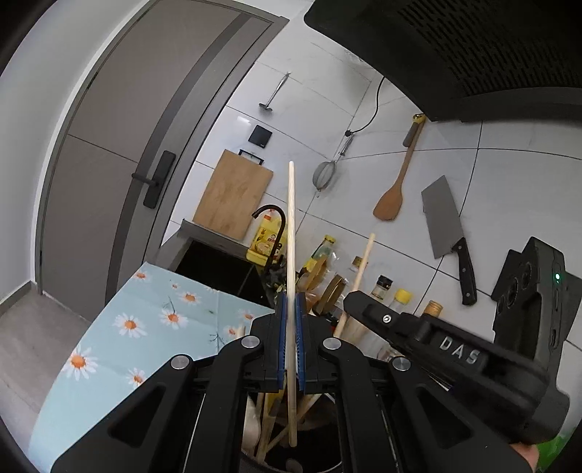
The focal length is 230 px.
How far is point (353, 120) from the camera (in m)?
1.045
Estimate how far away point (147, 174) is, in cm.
87.6
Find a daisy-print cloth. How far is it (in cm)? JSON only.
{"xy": [162, 314], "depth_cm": 37.1}
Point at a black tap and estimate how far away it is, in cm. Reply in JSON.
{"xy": [259, 211], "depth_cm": 85.4}
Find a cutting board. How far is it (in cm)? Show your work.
Pixel: (237, 184)
Opposite edges: (215, 231), (249, 160)
Span in pixels = √((249 - 215)² + (231 - 160)²) = 79 px
Physical span ≈ 36.4 cm
Distance from the camera = focal length · physical span / span in pixels = 230 · 36.4 / 79 = 106.0 cm
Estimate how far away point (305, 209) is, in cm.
111.8
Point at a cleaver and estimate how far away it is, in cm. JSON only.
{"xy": [445, 230], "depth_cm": 37.8}
